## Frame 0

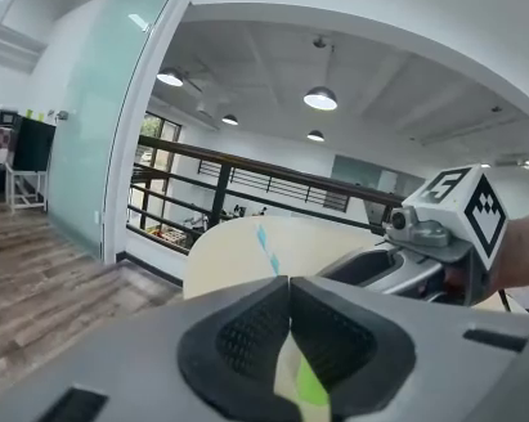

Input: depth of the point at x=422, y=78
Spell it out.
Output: two hundred fifty-eight centimetres
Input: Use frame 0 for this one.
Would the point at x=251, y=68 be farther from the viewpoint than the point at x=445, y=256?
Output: yes
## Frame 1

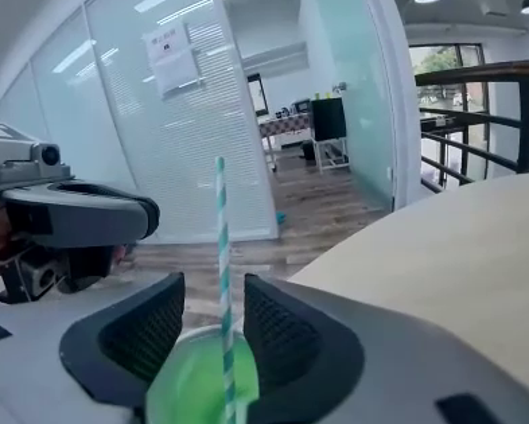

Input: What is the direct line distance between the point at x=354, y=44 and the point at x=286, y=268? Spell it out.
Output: one hundred seventy centimetres
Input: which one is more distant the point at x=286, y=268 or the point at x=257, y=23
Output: the point at x=257, y=23
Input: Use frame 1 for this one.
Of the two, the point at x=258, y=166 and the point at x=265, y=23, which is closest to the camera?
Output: the point at x=258, y=166
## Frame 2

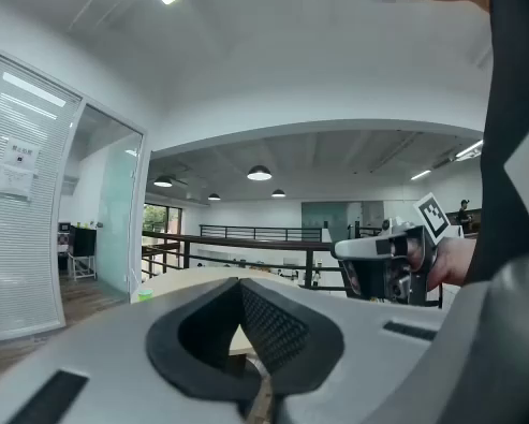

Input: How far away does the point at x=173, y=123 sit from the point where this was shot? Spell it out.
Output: one hundred eighty-eight centimetres
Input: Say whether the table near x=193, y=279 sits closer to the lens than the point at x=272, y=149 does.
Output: yes
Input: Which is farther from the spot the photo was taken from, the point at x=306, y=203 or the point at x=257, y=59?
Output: the point at x=306, y=203
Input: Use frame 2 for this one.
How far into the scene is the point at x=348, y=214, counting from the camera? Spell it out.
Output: seven hundred centimetres
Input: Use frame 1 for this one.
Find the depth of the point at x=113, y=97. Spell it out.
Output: one hundred thirteen centimetres
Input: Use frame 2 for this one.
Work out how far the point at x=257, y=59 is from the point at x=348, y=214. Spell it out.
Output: six hundred eighty-six centimetres
